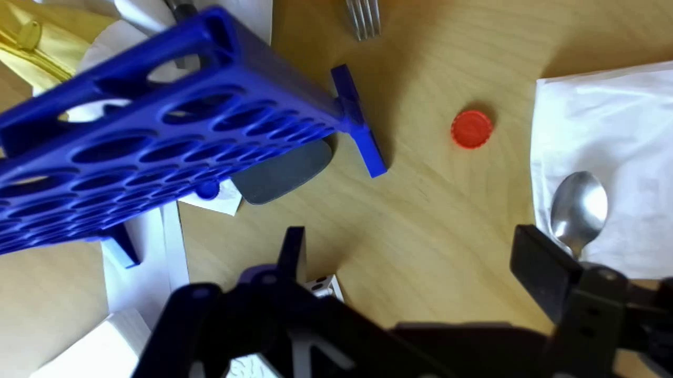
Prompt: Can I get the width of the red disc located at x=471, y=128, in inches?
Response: ~1.3 inches.

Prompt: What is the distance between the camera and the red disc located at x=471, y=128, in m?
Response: ~0.320 metres.

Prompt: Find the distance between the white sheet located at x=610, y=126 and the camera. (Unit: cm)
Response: ~29.5 centimetres.

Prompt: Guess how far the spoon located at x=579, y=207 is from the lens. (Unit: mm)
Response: ~295 millimetres.

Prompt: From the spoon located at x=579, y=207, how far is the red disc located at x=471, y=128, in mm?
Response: ~101 millimetres.

